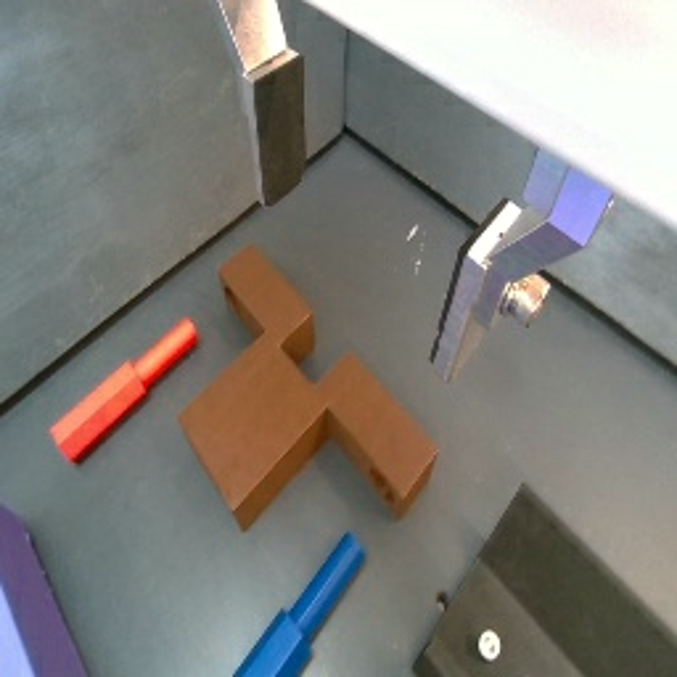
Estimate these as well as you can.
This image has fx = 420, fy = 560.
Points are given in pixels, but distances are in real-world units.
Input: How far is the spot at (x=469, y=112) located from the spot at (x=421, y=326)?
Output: 15.6 centimetres.
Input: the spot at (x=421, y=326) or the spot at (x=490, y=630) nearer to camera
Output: The spot at (x=490, y=630).
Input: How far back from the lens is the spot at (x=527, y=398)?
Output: 28.2 centimetres.
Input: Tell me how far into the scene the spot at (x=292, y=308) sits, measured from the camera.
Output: 28.4 centimetres.
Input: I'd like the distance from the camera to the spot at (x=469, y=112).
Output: 35.6 centimetres.
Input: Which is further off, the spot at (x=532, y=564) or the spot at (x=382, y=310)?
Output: The spot at (x=382, y=310).
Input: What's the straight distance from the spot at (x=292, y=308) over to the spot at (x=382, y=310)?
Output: 7.5 centimetres.
